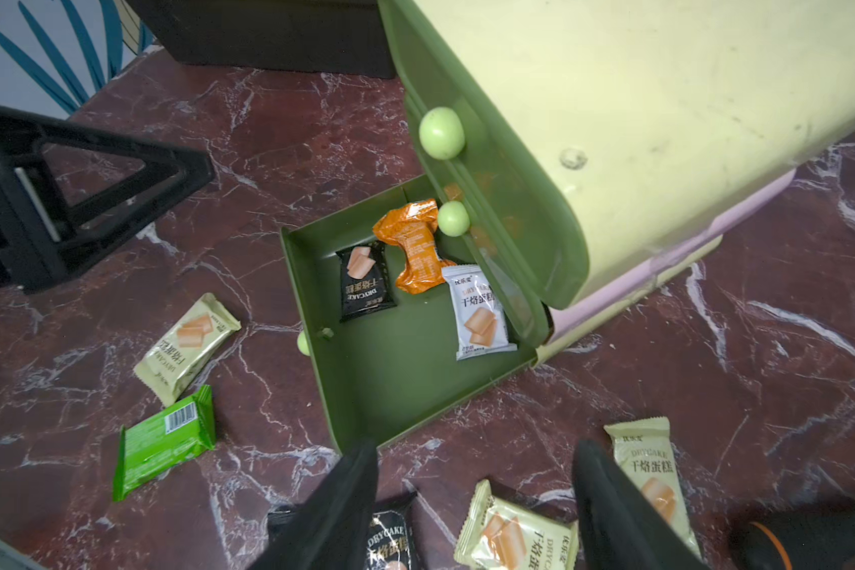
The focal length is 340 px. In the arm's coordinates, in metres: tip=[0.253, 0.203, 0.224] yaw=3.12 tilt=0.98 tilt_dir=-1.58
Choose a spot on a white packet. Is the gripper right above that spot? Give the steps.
White packet: pixel (482, 331)
Spot straight below the gripper: (476, 464)
Gap right in the image ≈ 0.004 m
Gap up in the image ≈ 0.096 m
Image right, in the arm's axes = (cos(yaw), sin(yaw)) = (cos(3.12), sin(3.12)) = (-1.000, 0.022)
Image up, in the arm's axes = (-sin(yaw), cos(yaw)) = (-0.022, -1.000)
Move = gap right * image right + gap up * image up = 0.004 * (-1.000, 0.022) + 0.096 * (-0.022, -1.000) = (-0.006, -0.096) m
Goal = tip + move = (0.253, 0.203) + (-0.006, -0.096) = (0.247, 0.107) m
Length of the move = sqrt((-0.006)^2 + (-0.096)^2) = 0.096 m
Lined up (within 0.02 m)? 0.096 >= 0.02, so no
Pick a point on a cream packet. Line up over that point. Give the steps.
Cream packet: pixel (179, 354)
Spot straight below the gripper: (476, 464)
Gap right in the image ≈ -0.270 m
Gap up in the image ≈ 0.077 m
Image right, in the arm's axes = (cos(yaw), sin(yaw)) = (cos(3.12), sin(3.12)) = (-1.000, 0.022)
Image up, in the arm's axes = (-sin(yaw), cos(yaw)) = (-0.022, -1.000)
Move = gap right * image right + gap up * image up = -0.270 * (-1.000, 0.022) + 0.077 * (-0.022, -1.000) = (0.268, -0.083) m
Goal = tip + move = (0.253, 0.203) + (0.268, -0.083) = (0.521, 0.120) m
Length of the move = sqrt(0.268^2 + (-0.083)^2) = 0.281 m
Lined up before the move (within 0.02 m)? 0.281 >= 0.02, so no
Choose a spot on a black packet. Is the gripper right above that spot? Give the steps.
Black packet: pixel (365, 293)
Spot straight below the gripper: (476, 464)
Gap right in the image ≈ -0.108 m
Gap up in the image ≈ 0.131 m
Image right, in the arm's axes = (cos(yaw), sin(yaw)) = (cos(3.12), sin(3.12)) = (-1.000, 0.022)
Image up, in the arm's axes = (-sin(yaw), cos(yaw)) = (-0.022, -1.000)
Move = gap right * image right + gap up * image up = -0.108 * (-1.000, 0.022) + 0.131 * (-0.022, -1.000) = (0.105, -0.133) m
Goal = tip + move = (0.253, 0.203) + (0.105, -0.133) = (0.358, 0.070) m
Length of the move = sqrt(0.105^2 + (-0.133)^2) = 0.169 m
Lined up (within 0.02 m)? 0.169 >= 0.02, so no
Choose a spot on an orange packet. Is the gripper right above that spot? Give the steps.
Orange packet: pixel (405, 227)
Spot straight below the gripper: (476, 464)
Gap right in the image ≈ -0.073 m
Gap up in the image ≈ 0.193 m
Image right, in the arm's axes = (cos(yaw), sin(yaw)) = (cos(3.12), sin(3.12)) = (-1.000, 0.022)
Image up, in the arm's axes = (-sin(yaw), cos(yaw)) = (-0.022, -1.000)
Move = gap right * image right + gap up * image up = -0.073 * (-1.000, 0.022) + 0.193 * (-0.022, -1.000) = (0.069, -0.195) m
Goal = tip + move = (0.253, 0.203) + (0.069, -0.195) = (0.322, 0.008) m
Length of the move = sqrt(0.069^2 + (-0.195)^2) = 0.207 m
Lined up (within 0.02 m)? 0.207 >= 0.02, so no
